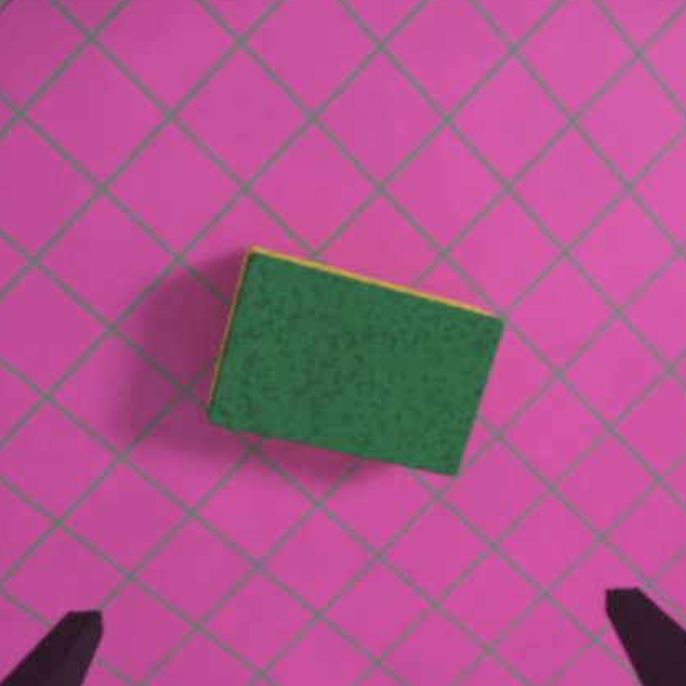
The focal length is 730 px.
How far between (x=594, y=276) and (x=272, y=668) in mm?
210

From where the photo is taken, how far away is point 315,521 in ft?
0.978

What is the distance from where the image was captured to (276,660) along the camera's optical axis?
1.011ft

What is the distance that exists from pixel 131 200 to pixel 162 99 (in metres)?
0.037

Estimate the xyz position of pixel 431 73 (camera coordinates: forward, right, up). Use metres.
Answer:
(0.268, 0.032, 0.099)

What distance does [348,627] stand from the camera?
0.310 m

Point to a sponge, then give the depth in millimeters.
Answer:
[352,363], 254 millimeters

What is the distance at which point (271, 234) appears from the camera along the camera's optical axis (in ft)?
0.891

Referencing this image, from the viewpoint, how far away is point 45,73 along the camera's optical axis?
0.250 m

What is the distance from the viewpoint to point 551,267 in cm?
29.1

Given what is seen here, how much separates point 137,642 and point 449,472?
0.145 m

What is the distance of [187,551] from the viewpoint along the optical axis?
0.959 ft

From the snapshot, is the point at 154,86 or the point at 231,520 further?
the point at 231,520

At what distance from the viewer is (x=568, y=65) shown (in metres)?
0.275

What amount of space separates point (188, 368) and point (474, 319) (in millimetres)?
108

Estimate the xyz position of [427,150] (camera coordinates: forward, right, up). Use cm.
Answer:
(27.4, 3.2, 7.2)
